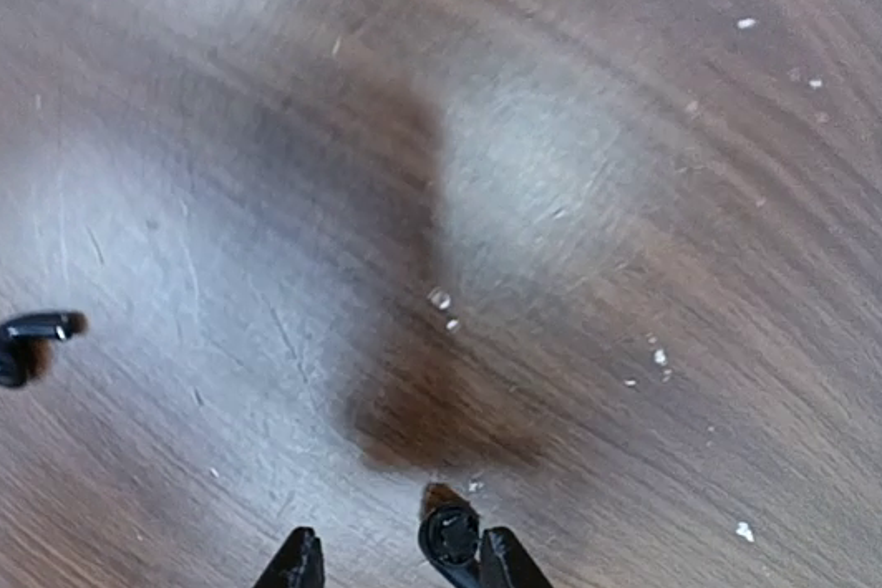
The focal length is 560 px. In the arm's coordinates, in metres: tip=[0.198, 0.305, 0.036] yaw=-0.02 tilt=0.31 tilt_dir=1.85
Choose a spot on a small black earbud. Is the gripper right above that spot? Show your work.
Small black earbud: pixel (9, 351)
Spot straight below the gripper: (411, 484)
Gap right in the image: about -0.099 m
Gap up in the image: about 0.030 m
Image right, in the arm's axes = (cos(yaw), sin(yaw)) = (cos(-0.02), sin(-0.02)) = (1.000, -0.020)
Image up, in the arm's axes = (-sin(yaw), cos(yaw)) = (0.020, 1.000)
Move = gap right * image right + gap up * image up = -0.099 * (1.000, -0.020) + 0.030 * (0.020, 1.000) = (-0.098, 0.032) m
Goal = tip + move = (0.198, 0.305) + (-0.098, 0.032) = (0.100, 0.337) m
Length of the move = sqrt((-0.098)^2 + 0.032^2) = 0.103 m
Lined up (within 0.02 m)? 0.103 >= 0.02, so no
